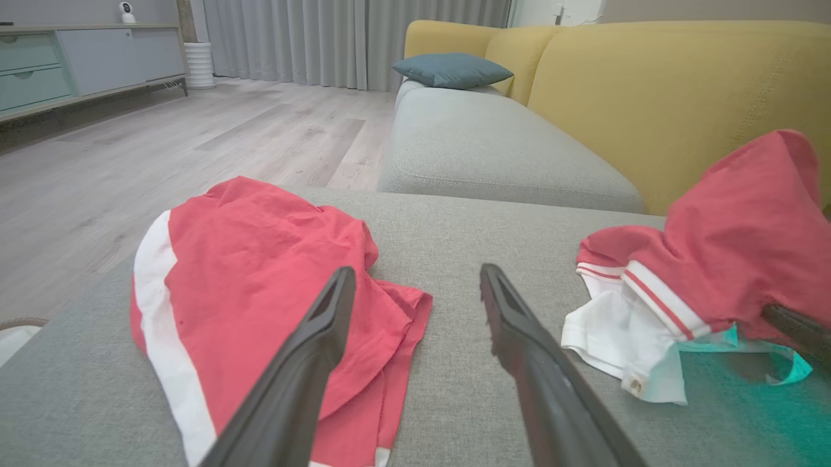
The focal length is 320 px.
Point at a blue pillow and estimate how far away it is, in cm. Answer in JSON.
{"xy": [451, 67], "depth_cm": 155.5}
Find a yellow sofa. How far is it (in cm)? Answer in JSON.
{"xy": [649, 84], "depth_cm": 72.6}
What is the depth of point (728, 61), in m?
0.541
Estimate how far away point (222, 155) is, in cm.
148.6
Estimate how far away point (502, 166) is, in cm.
65.1
